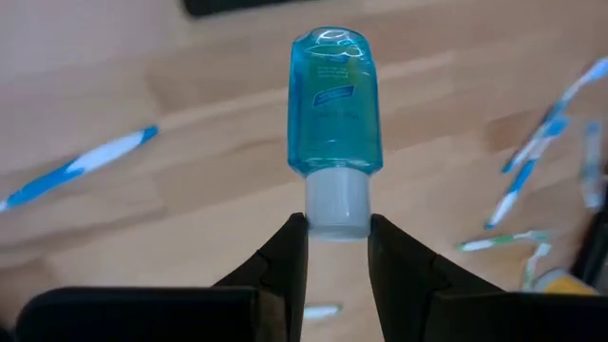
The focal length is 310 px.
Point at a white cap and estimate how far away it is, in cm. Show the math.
Pixel: (338, 215)
Opposite edges: (338, 167), (338, 240)
Size in the image = 240 - 167 = 73 px
Real size ~ 2.5 cm
Depth = focal length * real size / size in the image = 310 * 2.5 / 73 = 10.6 cm
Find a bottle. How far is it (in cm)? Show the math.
Pixel: (334, 139)
Opposite edges: (288, 133), (380, 133)
Size in the image = 380 - 288 = 92 px
Real size ~ 3.5 cm
Depth = focal length * real size / size in the image = 310 * 3.5 / 92 = 11.8 cm
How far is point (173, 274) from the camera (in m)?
0.31
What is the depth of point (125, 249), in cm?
28.2
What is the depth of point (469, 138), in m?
0.37
